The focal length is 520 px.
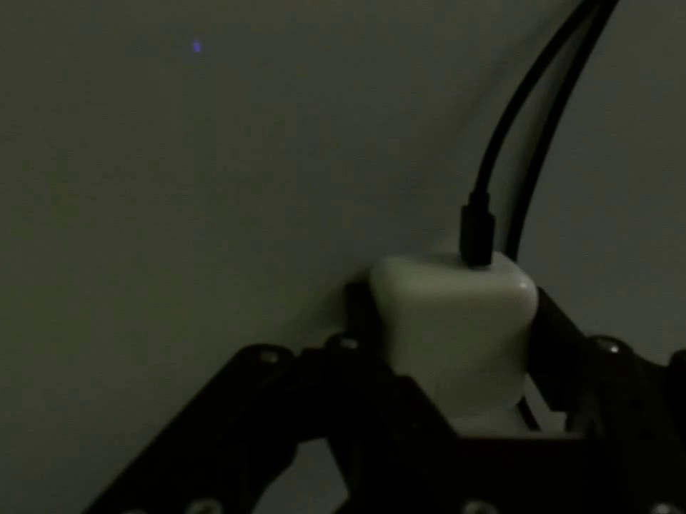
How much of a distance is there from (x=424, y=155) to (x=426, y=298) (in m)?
0.04

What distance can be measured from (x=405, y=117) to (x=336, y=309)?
0.06 meters

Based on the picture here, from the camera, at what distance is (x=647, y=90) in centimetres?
15.4

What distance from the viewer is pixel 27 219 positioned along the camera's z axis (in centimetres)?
14.8

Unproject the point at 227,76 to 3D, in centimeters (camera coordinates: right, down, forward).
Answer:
(-3.1, -4.8, 14.0)

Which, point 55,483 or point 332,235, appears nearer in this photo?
point 332,235

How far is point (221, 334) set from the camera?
167mm

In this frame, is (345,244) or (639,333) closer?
(345,244)

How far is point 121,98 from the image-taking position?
0.14m

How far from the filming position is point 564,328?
0.14m

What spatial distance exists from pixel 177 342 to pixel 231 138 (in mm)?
67

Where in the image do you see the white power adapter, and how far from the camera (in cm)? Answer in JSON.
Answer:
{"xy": [456, 328], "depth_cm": 14.0}

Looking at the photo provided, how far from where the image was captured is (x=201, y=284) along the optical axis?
0.16 m

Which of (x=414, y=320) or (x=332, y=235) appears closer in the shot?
(x=414, y=320)

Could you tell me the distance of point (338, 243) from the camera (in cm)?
16.0

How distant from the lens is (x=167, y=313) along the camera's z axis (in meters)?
0.16

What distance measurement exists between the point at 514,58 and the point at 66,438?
0.18 metres

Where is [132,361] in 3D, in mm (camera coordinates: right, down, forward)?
(-66, 33, 167)
